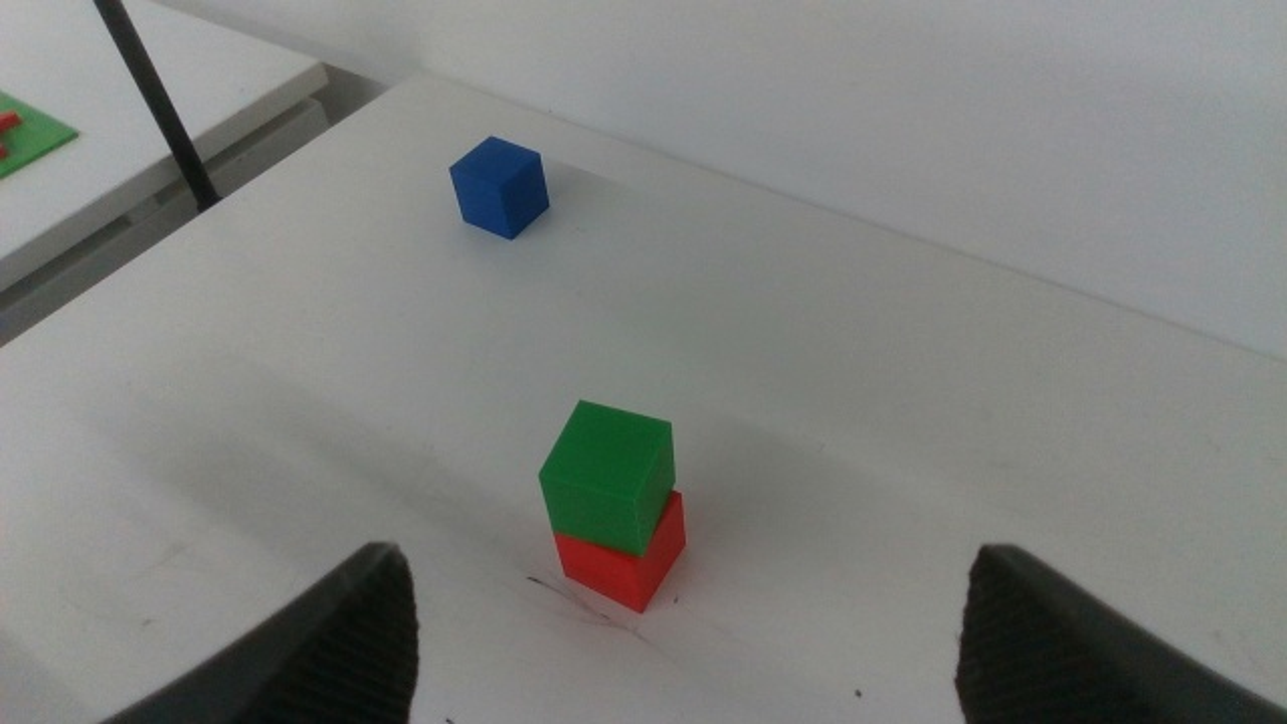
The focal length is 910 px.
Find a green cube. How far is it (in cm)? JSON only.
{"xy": [610, 463], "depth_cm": 42.0}
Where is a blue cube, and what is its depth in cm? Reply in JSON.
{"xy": [497, 173], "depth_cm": 68.6}
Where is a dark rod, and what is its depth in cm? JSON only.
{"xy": [135, 49], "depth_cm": 75.2}
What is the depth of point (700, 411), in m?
0.576
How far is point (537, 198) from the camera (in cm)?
72.0
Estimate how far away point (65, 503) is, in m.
0.569
